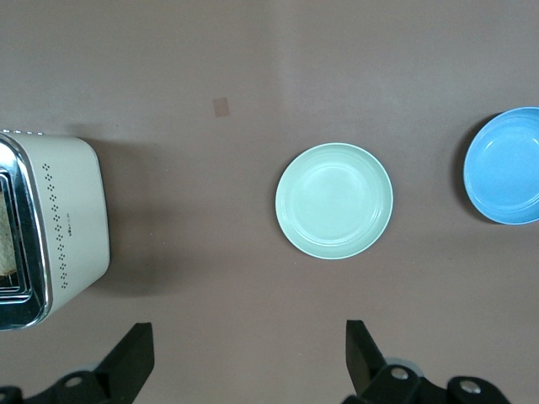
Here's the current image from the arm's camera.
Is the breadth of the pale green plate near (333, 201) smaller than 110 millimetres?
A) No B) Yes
A
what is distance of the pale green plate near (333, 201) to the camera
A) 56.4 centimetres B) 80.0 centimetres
A
